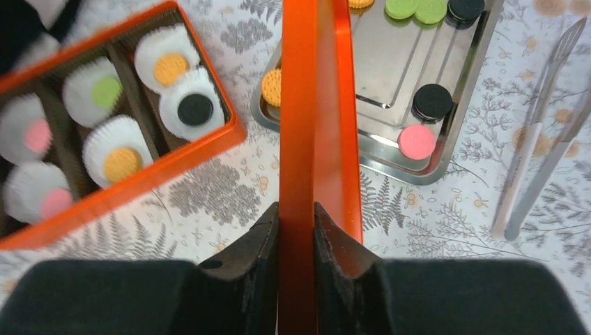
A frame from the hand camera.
**How far into the scene is pixel x=111, y=250, counting from the camera?**
Estimated at 37.8cm.

**How far into the scene is pixel x=169, y=146, counting from the camera?**
Estimated at 39.2cm.

**How far into the scene is pixel x=435, y=308, counting from the camera?**
Estimated at 3.1cm.

**How far into the scene is pixel x=274, y=93, counting from the camera?**
Estimated at 38.7cm.

**How far into the scene is pixel x=125, y=29, counting from the camera?**
Estimated at 39.1cm.

**How far into the scene is pixel x=555, y=105, counting from the camera?**
Estimated at 37.5cm.

**Does the gap between the lens and pixel x=178, y=220 exceed 16cm?**
Yes

